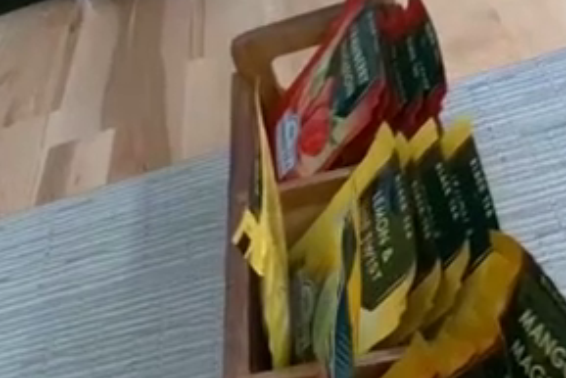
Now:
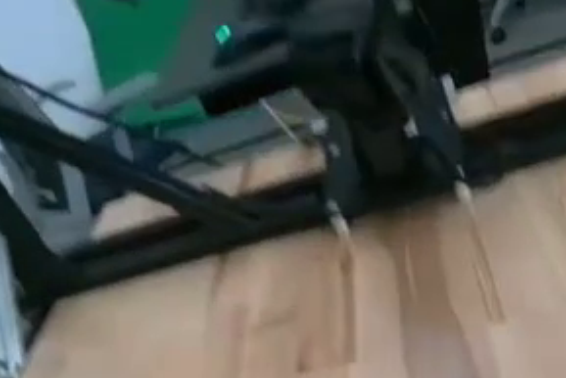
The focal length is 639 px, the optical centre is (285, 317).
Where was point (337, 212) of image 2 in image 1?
out of view
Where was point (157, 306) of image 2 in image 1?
out of view
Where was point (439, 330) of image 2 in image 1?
[143, 72]
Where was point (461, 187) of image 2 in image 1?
out of view
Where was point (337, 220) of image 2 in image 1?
out of view
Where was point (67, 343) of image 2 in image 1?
out of view
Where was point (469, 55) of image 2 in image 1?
out of view
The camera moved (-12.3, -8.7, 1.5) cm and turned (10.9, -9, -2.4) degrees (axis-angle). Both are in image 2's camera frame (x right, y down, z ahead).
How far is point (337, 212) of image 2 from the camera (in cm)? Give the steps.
Match in image 1: out of view, so can't triangulate
Depth ≈ 55.2 cm
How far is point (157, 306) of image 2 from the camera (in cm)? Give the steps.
Match in image 1: out of view, so can't triangulate
Depth ≈ 57.9 cm
